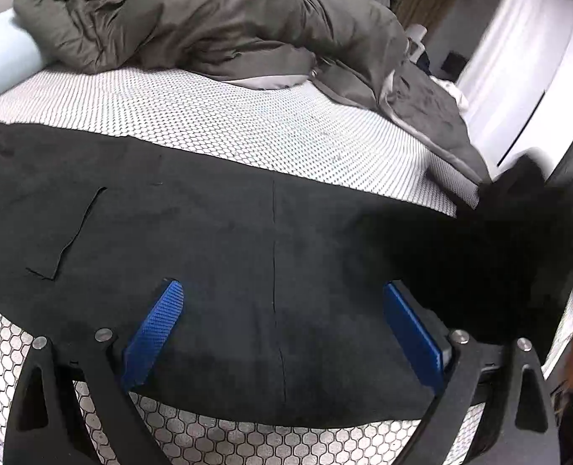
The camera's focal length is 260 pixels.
1. Find the distance between the rumpled grey duvet at pixel 205,9 and the camera.
0.402 metres
2. Order the white honeycomb-patterned mattress cover at pixel 247,113 and the spot at 132,215 by distance to the camera: which is closest?
the spot at 132,215
3. Is the spot at 145,65 nearer the camera than the spot at 338,52, or is it the reverse?
the spot at 145,65
4. At what distance from the camera does the spot at 330,327 appear?
0.199 metres
5. depth from camera for the spot at 359,109
0.721 metres
